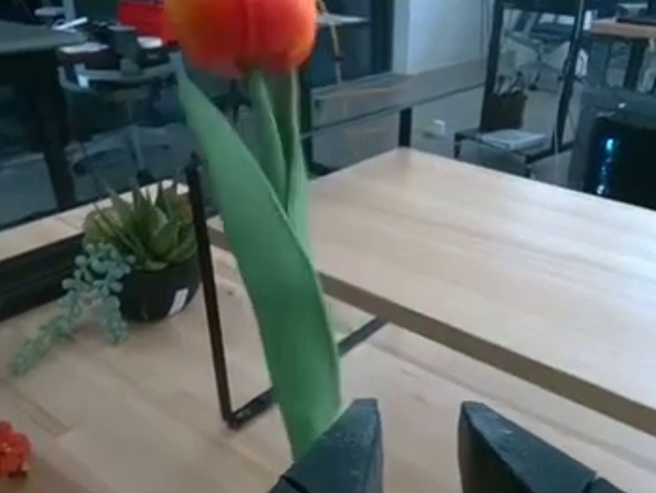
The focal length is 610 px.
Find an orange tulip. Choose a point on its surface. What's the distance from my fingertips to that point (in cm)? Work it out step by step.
Where the fingertips would meet: pixel (432, 420), depth ~ 10.9 cm
Orange tulip: pixel (243, 19), depth ~ 11.9 cm
Forward = object depth - fingertip depth = 11.9 - 10.9 = 1.0 cm
Right of the fingertips ~ -3.6 cm
Down from the fingertips ~ -7.6 cm
Total distance = sqrt(forward**2 + right**2 + down**2) = sqrt(1.0**2 + (-3.6)**2 + (-7.6)**2) = 8.5 cm
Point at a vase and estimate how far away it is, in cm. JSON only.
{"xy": [156, 296], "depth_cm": 50.6}
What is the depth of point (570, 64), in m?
3.25
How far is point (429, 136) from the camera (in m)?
3.87
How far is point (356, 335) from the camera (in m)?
0.52
